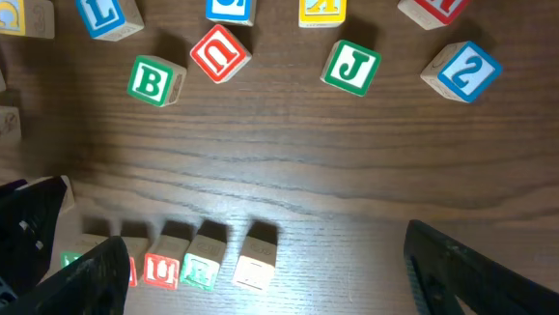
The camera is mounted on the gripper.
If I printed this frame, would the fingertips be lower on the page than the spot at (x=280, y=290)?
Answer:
No.
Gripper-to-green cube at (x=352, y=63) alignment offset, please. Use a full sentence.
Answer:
The in-plane displacement between the gripper axis and the green cube at (x=352, y=63) amounts to 6.3 cm to the right and 3.1 cm up.
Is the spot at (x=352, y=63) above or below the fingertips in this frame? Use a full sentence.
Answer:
In the frame, the spot at (x=352, y=63) is above the fingertips.
